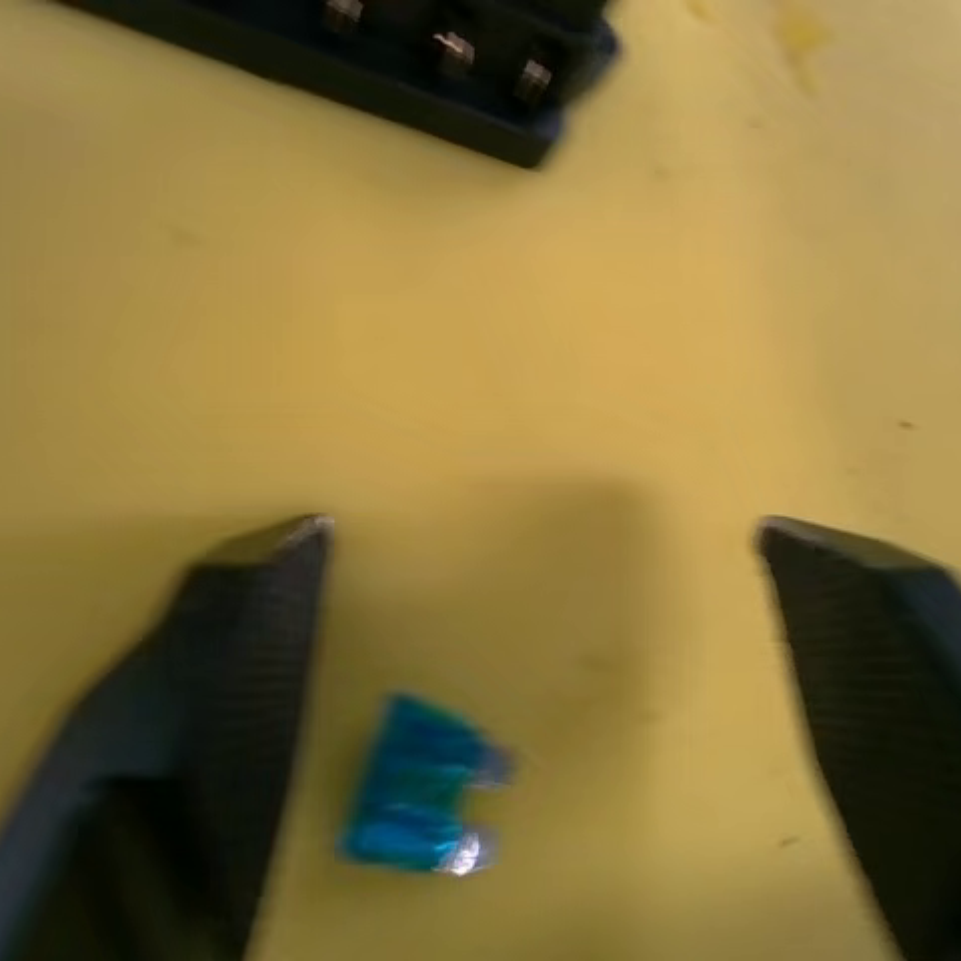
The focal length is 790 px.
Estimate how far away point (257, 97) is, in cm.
12.1
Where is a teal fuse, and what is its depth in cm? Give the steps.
Location: (415, 813)
Edge pixels: (408, 870), (454, 714)
Span in pixels = sqrt((454 - 408)^2 + (870 - 714)^2) = 163 px
Real span ≈ 1.7 cm
Distance from the camera = focal length * real span / span in pixels = 790 * 1.7 / 163 = 8.2 cm
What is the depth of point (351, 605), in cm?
10.0
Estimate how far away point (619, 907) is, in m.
0.098
